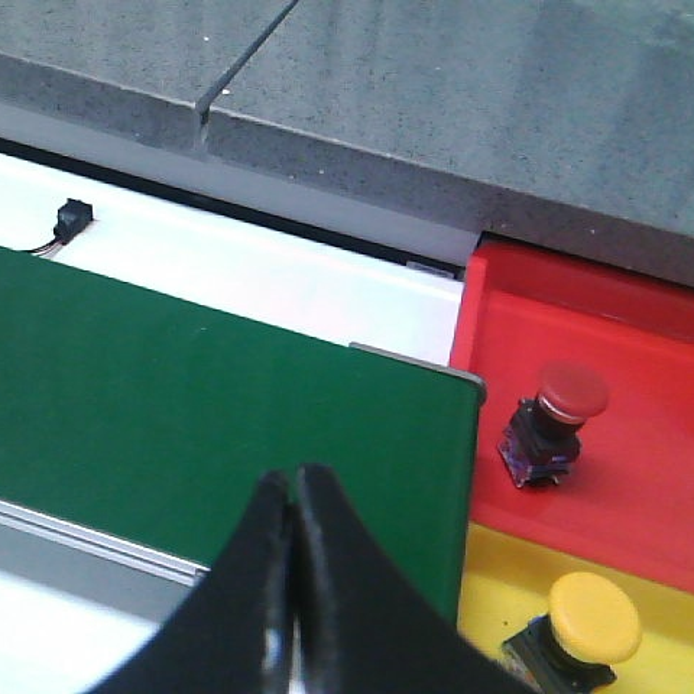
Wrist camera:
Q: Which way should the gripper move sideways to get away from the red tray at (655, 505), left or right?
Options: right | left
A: left
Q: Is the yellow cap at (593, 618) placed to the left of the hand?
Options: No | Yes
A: No
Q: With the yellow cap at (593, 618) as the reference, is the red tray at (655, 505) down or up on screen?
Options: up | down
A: up
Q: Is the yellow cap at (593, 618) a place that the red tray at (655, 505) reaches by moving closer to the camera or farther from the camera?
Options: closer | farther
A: closer
